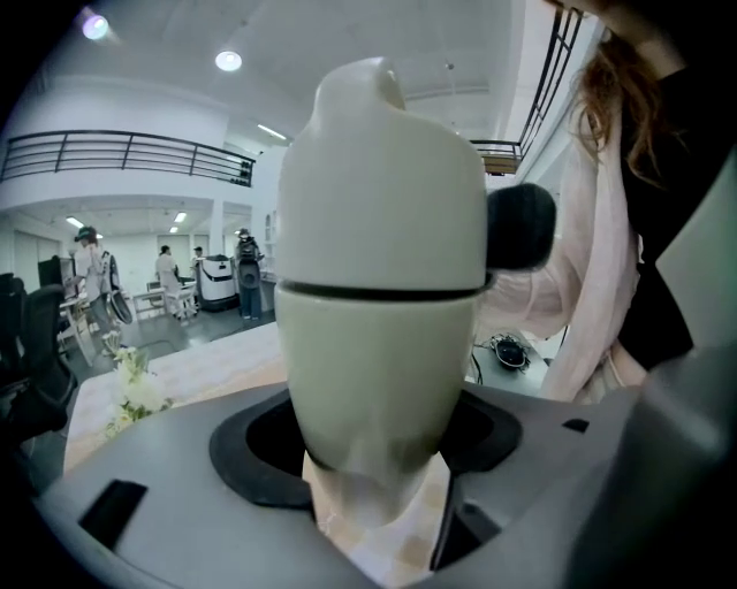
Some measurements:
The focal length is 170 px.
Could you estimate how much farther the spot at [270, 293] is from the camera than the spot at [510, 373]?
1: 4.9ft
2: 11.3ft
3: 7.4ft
1
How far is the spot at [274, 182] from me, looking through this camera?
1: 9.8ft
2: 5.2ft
1
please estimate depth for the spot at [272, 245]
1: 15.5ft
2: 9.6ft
2
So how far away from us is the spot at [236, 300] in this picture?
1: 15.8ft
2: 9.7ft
2
